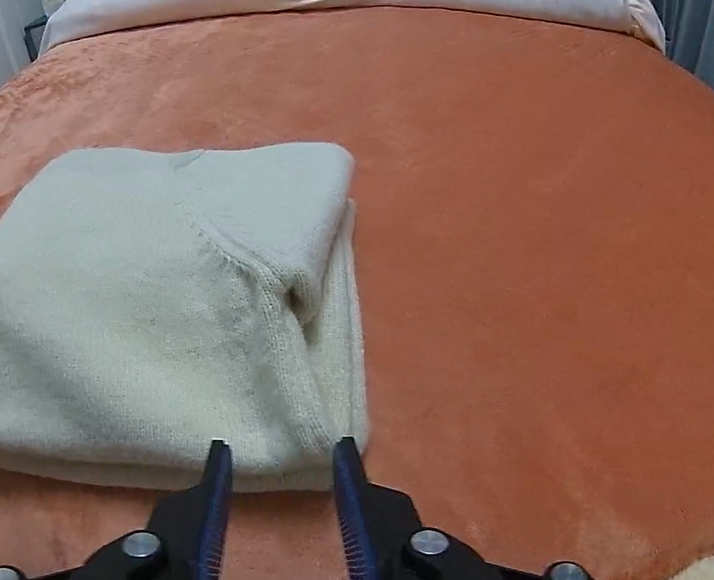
Q: In this picture, how far from the camera is the spot at pixel (356, 425)?
A: 9.4 inches
Q: Guess how far the spot at pixel (321, 418) is from the lens.
A: 8.1 inches
Q: Depth reading at the spot at pixel (88, 112)?
A: 22.3 inches
Q: Find the distance between the spot at pixel (394, 282) and the camera.
A: 13.4 inches
Q: whether the spot at pixel (454, 442) is farther from the viewer than the spot at pixel (638, 328)
Return a boolean.
A: false
Q: Along the viewing direction, how far away is the spot at pixel (602, 563)?
A: 8.2 inches
